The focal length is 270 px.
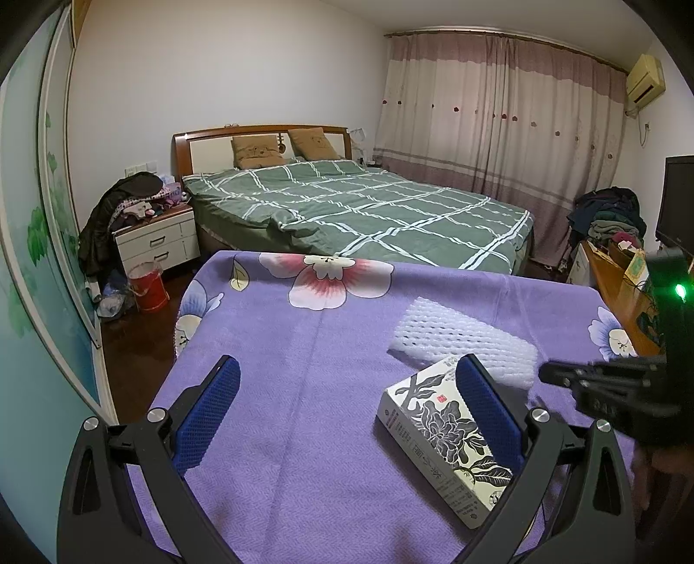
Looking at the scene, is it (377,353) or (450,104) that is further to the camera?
(450,104)

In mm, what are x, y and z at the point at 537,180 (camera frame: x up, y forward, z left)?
(1091, 2076, -2004)

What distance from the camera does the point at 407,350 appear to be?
24.4 centimetres

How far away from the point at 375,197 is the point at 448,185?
1741 mm

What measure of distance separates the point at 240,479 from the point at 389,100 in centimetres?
372.7

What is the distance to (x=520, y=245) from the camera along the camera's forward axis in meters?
1.122

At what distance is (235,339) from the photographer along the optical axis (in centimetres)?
24.2

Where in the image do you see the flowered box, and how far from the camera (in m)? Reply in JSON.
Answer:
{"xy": [451, 438], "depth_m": 0.134}

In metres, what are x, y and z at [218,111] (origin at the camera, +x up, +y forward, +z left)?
(1.435, 1.669, 1.035)

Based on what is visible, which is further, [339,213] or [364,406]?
[339,213]

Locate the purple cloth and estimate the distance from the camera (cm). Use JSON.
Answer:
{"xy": [303, 355], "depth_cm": 23.3}

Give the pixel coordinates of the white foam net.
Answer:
(464, 342)

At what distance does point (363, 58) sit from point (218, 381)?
361.4 cm

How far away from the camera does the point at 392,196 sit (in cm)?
160.2

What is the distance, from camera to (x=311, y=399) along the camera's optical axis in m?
0.193

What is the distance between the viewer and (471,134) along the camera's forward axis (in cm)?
238.6

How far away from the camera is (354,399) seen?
0.642ft

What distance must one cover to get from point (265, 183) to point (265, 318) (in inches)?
66.05

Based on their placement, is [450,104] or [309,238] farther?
[450,104]

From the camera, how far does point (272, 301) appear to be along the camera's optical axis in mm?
297
